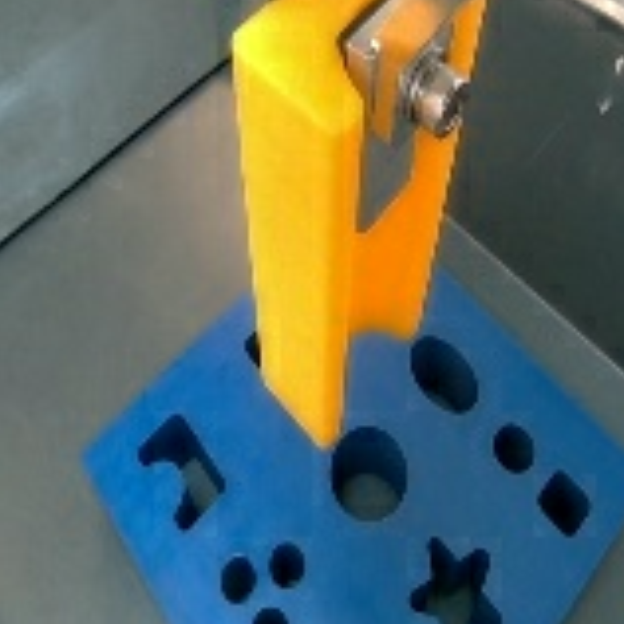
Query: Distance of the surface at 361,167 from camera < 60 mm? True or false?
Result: false
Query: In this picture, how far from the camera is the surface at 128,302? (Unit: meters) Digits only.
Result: 0.469
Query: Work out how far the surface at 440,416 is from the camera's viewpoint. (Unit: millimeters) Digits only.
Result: 360
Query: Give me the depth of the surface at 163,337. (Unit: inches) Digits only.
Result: 17.9
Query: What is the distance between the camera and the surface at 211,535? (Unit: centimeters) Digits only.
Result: 33.8
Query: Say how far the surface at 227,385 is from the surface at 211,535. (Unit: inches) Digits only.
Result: 2.8
